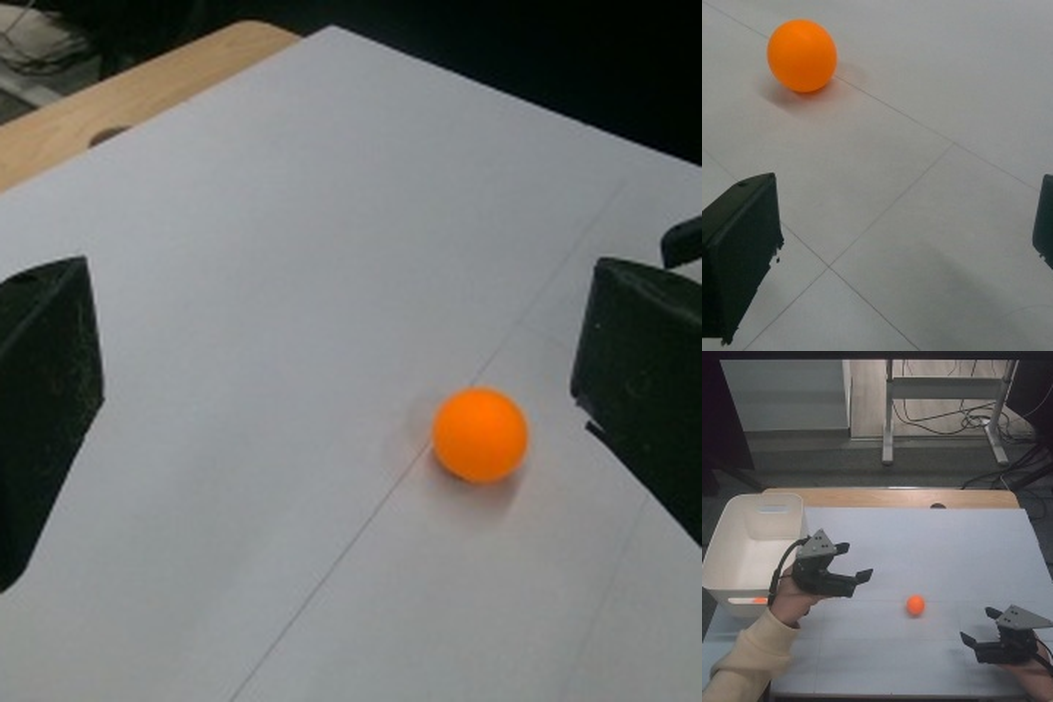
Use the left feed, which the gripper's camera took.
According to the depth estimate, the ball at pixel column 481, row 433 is 25.8 centimeters from the camera.
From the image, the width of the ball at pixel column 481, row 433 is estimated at 3.9 centimeters.
